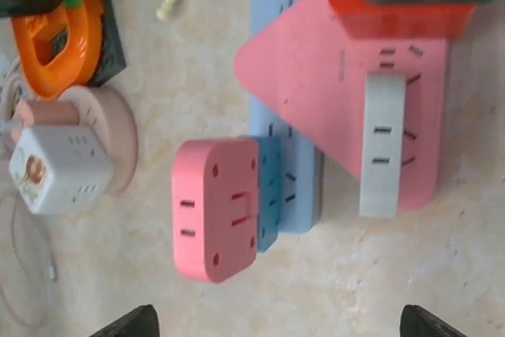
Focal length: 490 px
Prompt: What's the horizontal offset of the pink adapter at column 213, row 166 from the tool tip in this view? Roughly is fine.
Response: left: 3 cm

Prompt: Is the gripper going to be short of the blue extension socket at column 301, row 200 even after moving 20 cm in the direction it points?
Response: no

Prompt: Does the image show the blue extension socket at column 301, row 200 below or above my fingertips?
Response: above

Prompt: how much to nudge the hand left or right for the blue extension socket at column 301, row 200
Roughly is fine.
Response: right: 1 cm

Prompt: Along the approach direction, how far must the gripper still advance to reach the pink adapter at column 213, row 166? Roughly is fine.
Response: 8 cm

